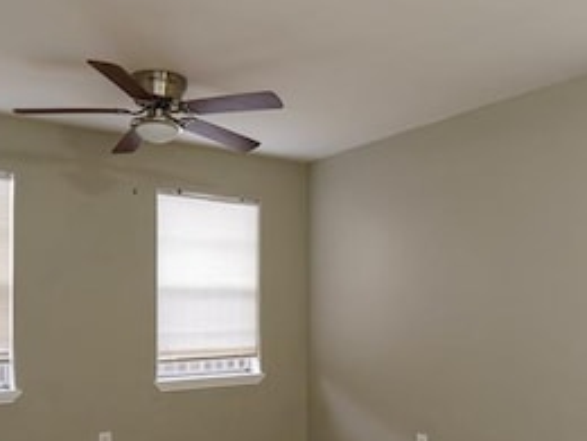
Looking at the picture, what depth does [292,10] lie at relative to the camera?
273cm

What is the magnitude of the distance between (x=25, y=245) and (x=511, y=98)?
2977 mm

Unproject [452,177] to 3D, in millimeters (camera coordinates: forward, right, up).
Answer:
(4152, 977, 250)

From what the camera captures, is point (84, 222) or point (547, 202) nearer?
point (547, 202)

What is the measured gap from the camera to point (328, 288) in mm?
5093

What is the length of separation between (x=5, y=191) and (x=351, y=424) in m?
2.79

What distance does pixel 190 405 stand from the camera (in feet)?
15.2

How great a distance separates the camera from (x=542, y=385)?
349 centimetres

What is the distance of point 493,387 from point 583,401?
570mm

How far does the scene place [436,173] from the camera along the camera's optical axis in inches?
168

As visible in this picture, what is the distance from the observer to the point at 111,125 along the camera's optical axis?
4.28 metres

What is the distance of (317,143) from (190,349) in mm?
1702

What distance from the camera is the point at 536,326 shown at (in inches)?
141

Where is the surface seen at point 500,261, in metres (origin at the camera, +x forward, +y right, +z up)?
(3.81, 1.18, -0.24)

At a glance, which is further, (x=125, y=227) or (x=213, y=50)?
(x=125, y=227)

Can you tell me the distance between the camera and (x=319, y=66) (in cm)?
333

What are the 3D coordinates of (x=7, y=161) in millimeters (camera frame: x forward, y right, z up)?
(4109, -1718, 340)

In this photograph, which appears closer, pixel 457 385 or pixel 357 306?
pixel 457 385

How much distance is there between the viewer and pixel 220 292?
4.91 m

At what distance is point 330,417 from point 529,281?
2.02 metres

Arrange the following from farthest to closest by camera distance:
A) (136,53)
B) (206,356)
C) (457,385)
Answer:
(206,356) > (457,385) > (136,53)

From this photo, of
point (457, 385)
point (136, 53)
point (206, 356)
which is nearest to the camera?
point (136, 53)

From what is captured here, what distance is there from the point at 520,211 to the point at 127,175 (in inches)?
98.3
